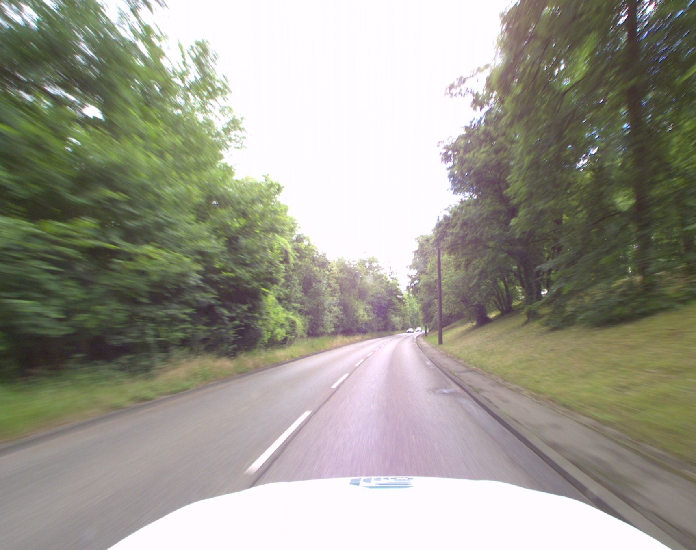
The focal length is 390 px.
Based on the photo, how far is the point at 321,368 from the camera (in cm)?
1527

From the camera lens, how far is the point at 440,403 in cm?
754

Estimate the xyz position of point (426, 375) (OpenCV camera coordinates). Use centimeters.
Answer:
(254, 320, 1215)

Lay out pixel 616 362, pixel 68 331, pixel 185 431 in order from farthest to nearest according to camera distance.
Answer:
pixel 68 331
pixel 616 362
pixel 185 431

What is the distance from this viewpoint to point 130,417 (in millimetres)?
6918

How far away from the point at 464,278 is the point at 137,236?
2509cm

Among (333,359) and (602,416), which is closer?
(602,416)

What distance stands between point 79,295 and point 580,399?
9686 millimetres

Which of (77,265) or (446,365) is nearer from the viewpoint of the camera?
(77,265)

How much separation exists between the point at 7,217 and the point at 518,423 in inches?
358

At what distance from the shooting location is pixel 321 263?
1286 inches

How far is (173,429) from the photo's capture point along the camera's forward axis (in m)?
6.09

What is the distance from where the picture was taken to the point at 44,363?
8.96 m

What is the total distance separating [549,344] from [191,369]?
10.7 metres

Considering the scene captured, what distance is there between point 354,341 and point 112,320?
1349 inches

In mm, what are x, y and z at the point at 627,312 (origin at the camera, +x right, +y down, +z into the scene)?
(8128, 1089, 10852)

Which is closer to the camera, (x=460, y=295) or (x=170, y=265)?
(x=170, y=265)

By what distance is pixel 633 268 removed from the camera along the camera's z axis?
425 inches

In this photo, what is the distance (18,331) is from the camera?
25.1 feet

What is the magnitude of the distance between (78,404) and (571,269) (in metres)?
13.6

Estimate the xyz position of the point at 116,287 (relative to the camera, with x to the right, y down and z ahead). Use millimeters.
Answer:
(-5127, 333, 9212)

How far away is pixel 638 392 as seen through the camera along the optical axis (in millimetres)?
5709

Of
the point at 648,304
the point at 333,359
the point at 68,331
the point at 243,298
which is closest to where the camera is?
the point at 68,331
